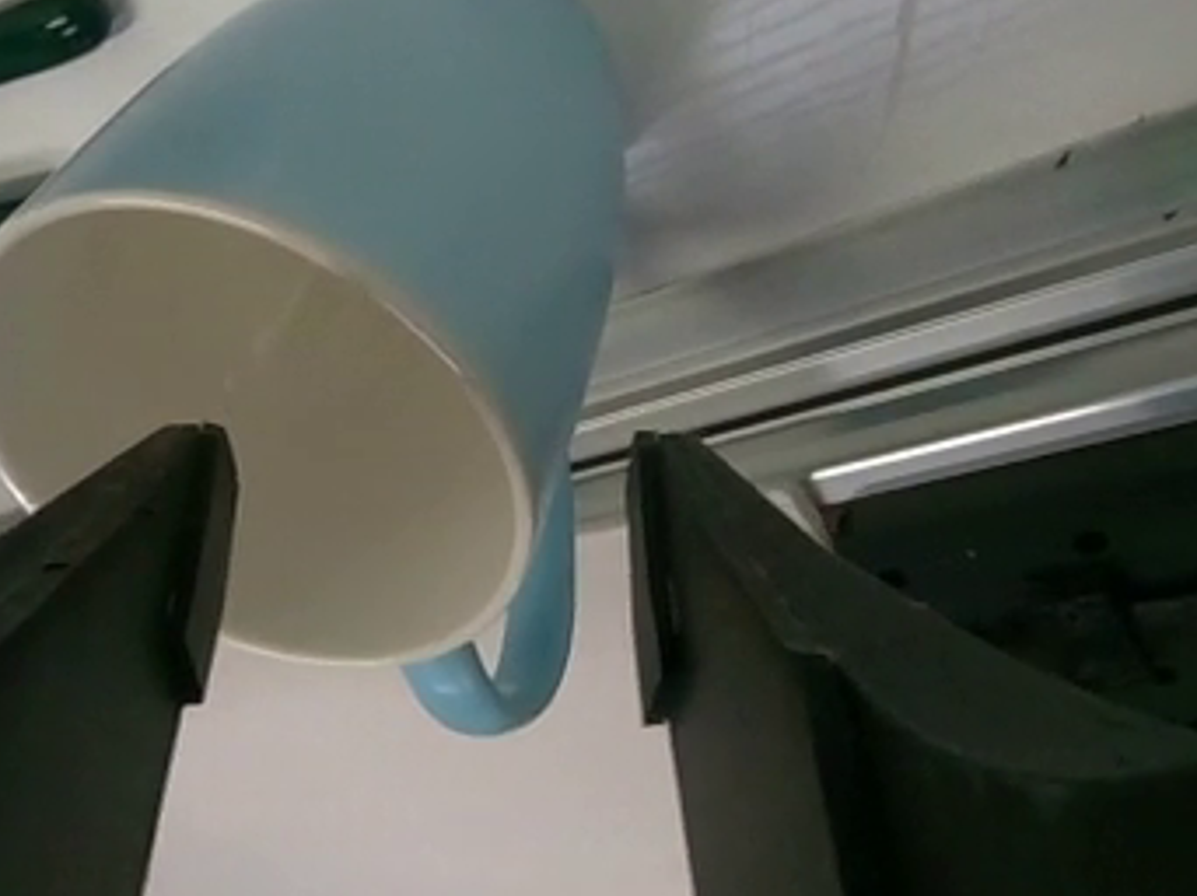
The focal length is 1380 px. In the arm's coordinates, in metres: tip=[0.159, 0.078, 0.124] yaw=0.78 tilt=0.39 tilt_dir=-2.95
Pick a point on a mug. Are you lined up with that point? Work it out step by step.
Mug: pixel (334, 243)
Where the gripper would land: (489, 340)
Error right in the image ≈ -0.015 m
Error up in the image ≈ 0.016 m
Image right, in the arm's axes = (cos(yaw), sin(yaw)) = (cos(0.78), sin(0.78)) = (0.711, 0.703)
Image up, in the arm's axes = (-sin(yaw), cos(yaw)) = (-0.703, 0.711)
Move = error right × image right + error up × image up = -0.015 × (0.711, 0.703) + 0.016 × (-0.703, 0.711) = (-0.022, 0.001) m
New position = tip + move = (0.159, 0.078) + (-0.022, 0.001) = (0.137, 0.079) m
Length of the move = √((-0.022)² + 0.001²) = 0.022 m
Lined up (within 0.02 m)? 0.022 ≥ 0.02, so no
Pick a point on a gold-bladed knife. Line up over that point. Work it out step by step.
Gold-bladed knife: pixel (47, 29)
Where the gripper would land: (489, 340)
Error right in the image ≈ -0.119 m
Error up in the image ≈ -0.018 m (measured in the arm's xy plane; from this camera angle, the point appears above the landing spot)
Image right, in the arm's axes = (cos(yaw), sin(yaw)) = (cos(0.78), sin(0.78)) = (0.711, 0.703)
Image up, in the arm's axes = (-sin(yaw), cos(yaw)) = (-0.703, 0.711)
Move = error right × image right + error up × image up = -0.119 × (0.711, 0.703) + (-0.018) × (-0.703, 0.711) = (-0.072, -0.096) m
New position = tip + move = (0.159, 0.078) + (-0.072, -0.096) = (0.087, -0.018) m
Length of the move = √((-0.072)² + (-0.096)²) = 0.120 m
Lined up before moving (within 0.02 m)? 0.120 ≥ 0.02, so no
